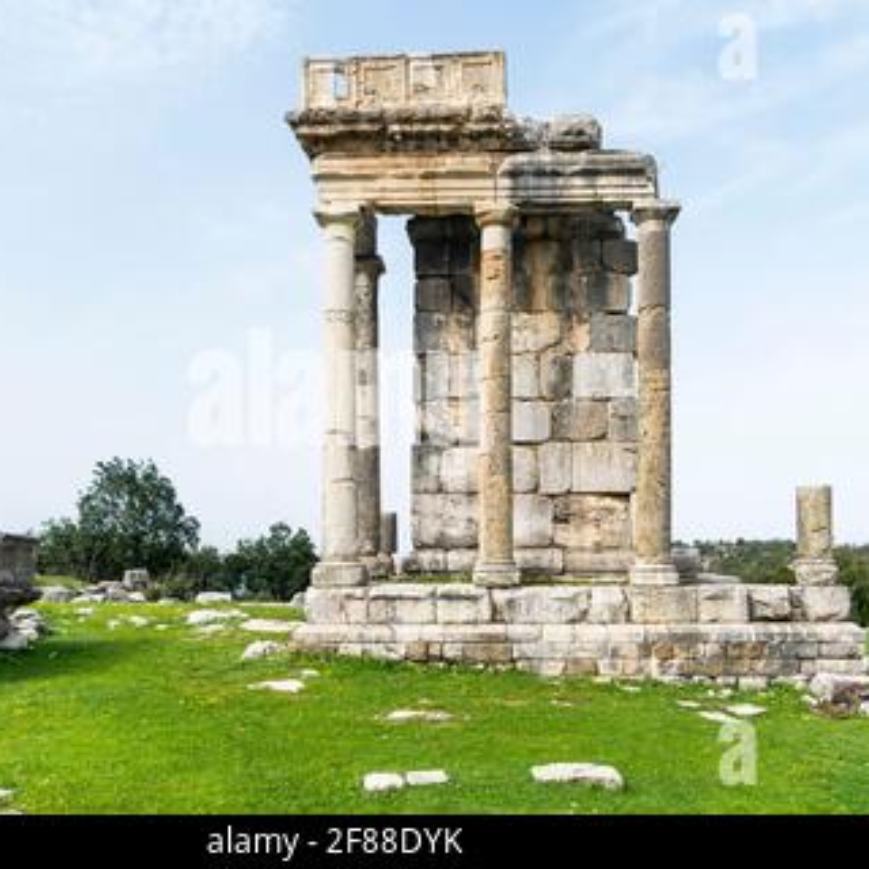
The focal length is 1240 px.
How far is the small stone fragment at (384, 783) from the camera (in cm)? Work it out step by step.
Endpoints: (362, 782), (405, 781)
Real span: about 32.6 cm
Span in the image = sqrt((405 - 362)^2 + (782 - 781)^2) = 43 px
Distance from the camera = focal length * real span / span in the image = 1240 * 32.6 / 43 = 940.1 cm
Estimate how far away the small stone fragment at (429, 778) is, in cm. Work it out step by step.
Endpoints: (405, 779), (449, 777)
Real span: about 34.0 cm
Span in the image = sqrt((449 - 405)^2 + (779 - 777)^2) = 44 px
Distance from the camera = focal length * real span / span in the image = 1240 * 34.0 / 44 = 958.2 cm
